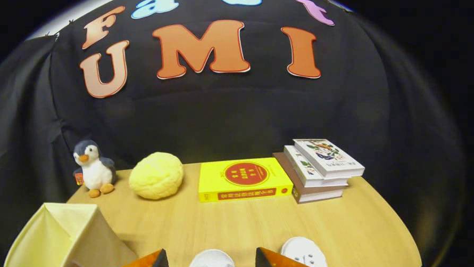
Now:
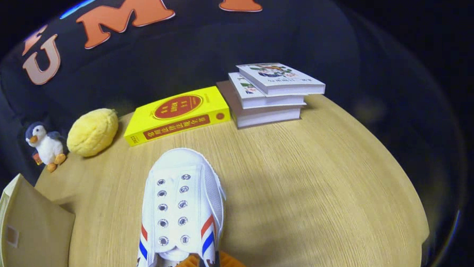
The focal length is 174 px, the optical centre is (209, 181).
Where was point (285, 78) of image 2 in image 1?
[337, 162]
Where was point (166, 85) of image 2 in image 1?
[227, 144]
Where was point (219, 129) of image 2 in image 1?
[283, 202]
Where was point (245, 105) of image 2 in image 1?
[306, 184]
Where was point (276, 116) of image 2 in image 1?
[326, 195]
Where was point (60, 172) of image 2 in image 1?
[109, 203]
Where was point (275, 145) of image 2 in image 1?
[325, 219]
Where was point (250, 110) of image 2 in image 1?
[309, 188]
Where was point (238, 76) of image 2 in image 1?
[294, 151]
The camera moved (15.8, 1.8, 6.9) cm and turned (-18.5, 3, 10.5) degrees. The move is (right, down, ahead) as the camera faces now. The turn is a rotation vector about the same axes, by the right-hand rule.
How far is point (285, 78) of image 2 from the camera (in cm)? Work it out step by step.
Same point in image 1: (337, 162)
Lens distortion: too large to triangulate
Depth by eye ~ 33.0 cm
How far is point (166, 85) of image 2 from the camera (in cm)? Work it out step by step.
Same point in image 1: (227, 144)
Lens distortion: too large to triangulate
Depth by eye ~ 58.6 cm
